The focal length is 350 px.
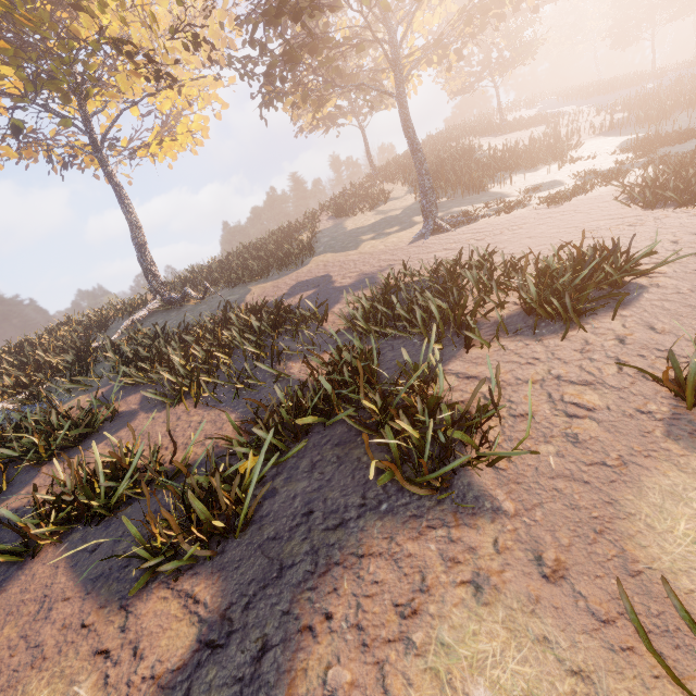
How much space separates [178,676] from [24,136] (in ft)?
92.5

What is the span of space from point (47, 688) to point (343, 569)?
3.15m

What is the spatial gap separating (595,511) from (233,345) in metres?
9.72

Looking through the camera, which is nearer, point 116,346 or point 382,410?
point 382,410

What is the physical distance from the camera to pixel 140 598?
4098 mm

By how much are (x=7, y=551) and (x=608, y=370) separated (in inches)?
392

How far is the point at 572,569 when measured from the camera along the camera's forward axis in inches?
128

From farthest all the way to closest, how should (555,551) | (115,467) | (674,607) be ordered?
(115,467)
(555,551)
(674,607)

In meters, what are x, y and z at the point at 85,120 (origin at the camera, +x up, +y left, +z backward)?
(10.97, 12.64, -16.75)

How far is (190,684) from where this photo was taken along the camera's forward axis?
3.15 meters

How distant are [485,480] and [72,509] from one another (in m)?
6.36

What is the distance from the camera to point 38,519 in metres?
5.54

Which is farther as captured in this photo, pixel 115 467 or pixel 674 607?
pixel 115 467

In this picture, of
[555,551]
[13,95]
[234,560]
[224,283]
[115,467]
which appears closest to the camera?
[555,551]

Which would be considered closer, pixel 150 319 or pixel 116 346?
pixel 116 346

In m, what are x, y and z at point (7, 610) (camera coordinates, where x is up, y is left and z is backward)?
(-3.40, 4.42, -4.51)

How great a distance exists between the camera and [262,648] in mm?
3254

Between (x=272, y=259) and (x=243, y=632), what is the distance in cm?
1912

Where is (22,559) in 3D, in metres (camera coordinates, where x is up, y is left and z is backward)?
(-3.19, 4.91, -5.25)

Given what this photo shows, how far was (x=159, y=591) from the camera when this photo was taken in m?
4.12

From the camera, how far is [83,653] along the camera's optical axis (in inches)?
146

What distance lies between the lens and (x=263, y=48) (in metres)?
13.8

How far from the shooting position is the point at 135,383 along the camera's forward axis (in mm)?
10867
